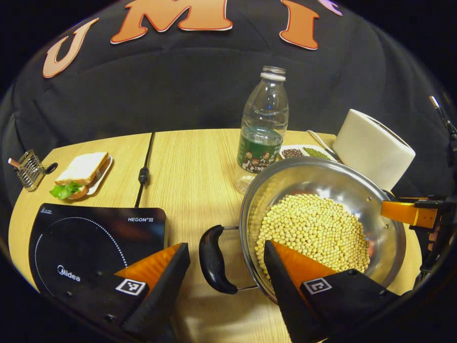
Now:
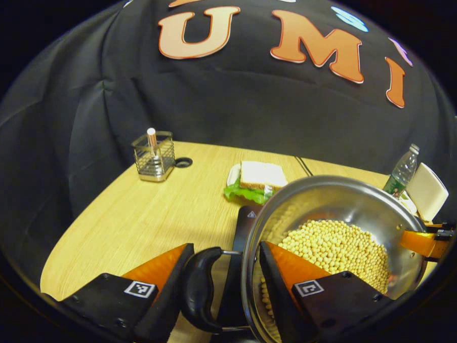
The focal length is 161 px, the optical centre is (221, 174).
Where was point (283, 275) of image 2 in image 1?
on the gripper
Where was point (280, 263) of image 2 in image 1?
on the gripper
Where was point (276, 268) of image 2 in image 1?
on the gripper
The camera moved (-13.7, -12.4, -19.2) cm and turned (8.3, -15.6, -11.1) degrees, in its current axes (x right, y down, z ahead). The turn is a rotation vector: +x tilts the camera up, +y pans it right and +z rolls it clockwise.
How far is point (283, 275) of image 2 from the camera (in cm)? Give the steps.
In image 1: it moves with the camera, so can't triangulate
Estimated depth ≈ 8.0 cm
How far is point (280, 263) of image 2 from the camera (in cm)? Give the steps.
In image 1: it moves with the camera, so can't triangulate
Estimated depth ≈ 9.6 cm
